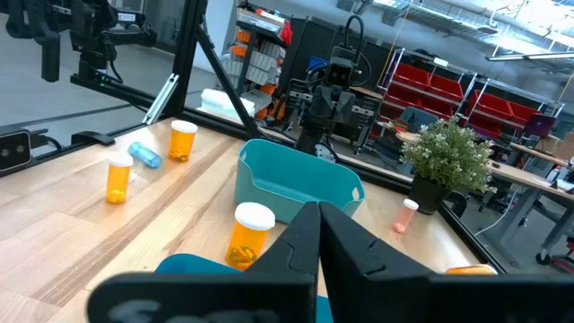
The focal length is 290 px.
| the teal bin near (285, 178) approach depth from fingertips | 40.8 cm |
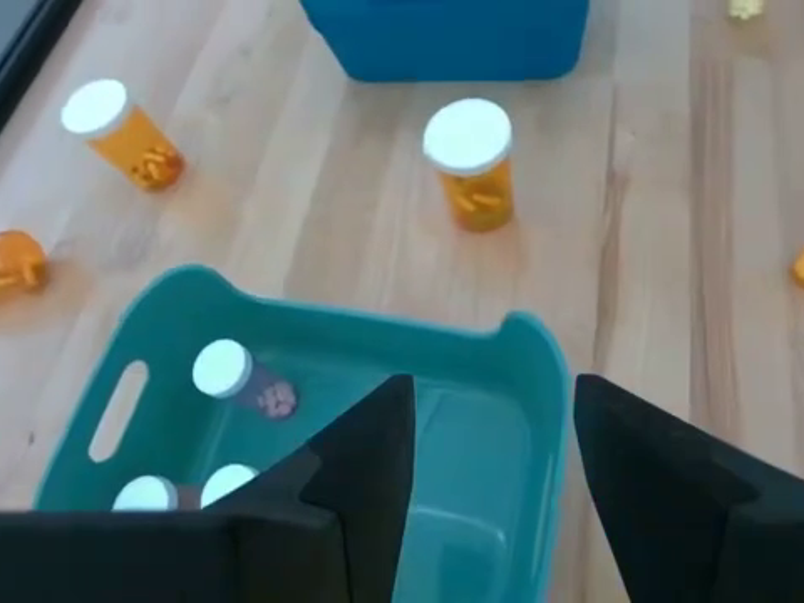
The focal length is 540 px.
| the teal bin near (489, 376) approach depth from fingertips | 14.6 cm |
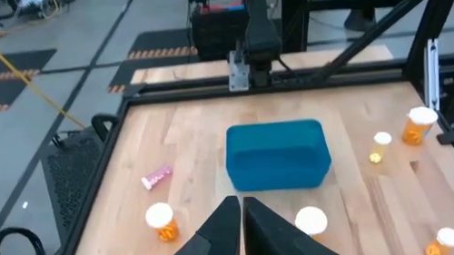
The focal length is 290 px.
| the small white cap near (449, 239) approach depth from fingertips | 24.0 cm |
